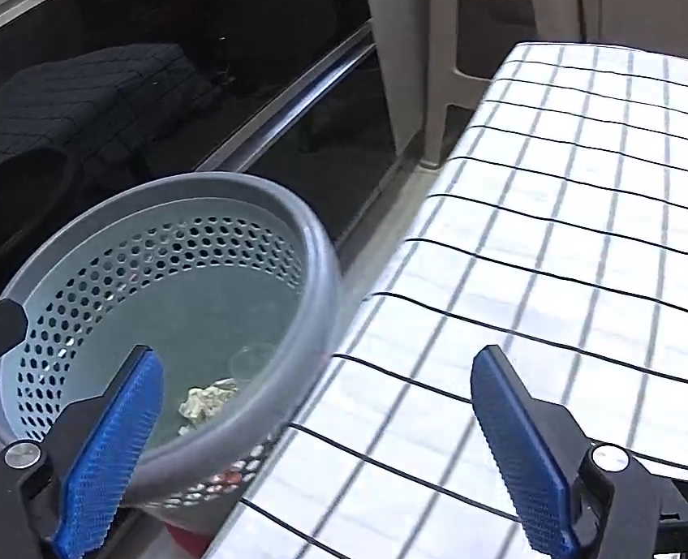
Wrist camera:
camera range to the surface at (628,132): 35.2 centimeters
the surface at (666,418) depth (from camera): 20.1 centimeters
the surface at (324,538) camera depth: 20.2 centimeters
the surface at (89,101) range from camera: 39.1 centimeters
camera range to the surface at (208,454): 22.0 centimeters
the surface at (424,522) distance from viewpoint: 19.9 centimeters
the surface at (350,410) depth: 24.6 centimeters
